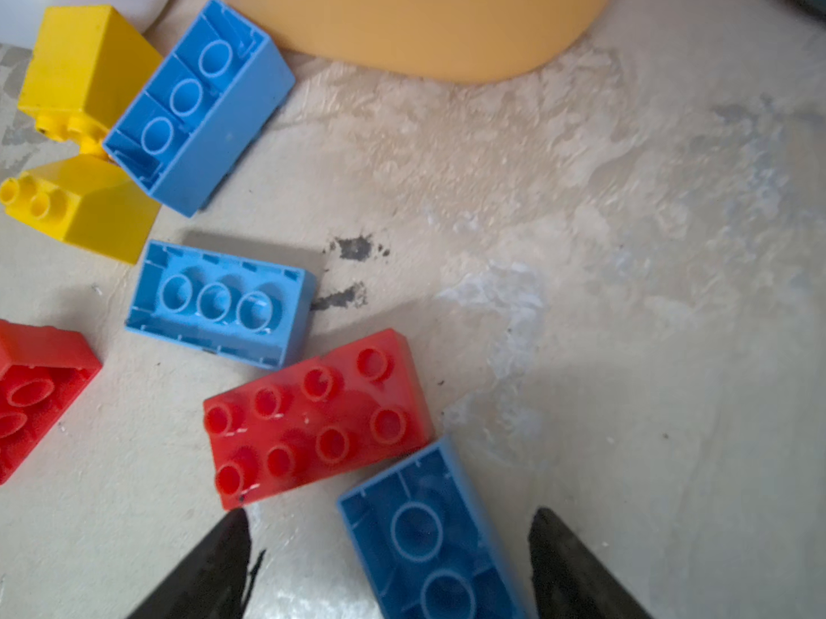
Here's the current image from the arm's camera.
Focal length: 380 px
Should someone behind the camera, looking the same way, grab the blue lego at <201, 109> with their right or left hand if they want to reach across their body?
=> right
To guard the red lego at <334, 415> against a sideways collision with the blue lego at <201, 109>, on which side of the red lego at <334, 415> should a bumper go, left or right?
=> left
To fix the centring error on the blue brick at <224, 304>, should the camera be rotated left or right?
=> left
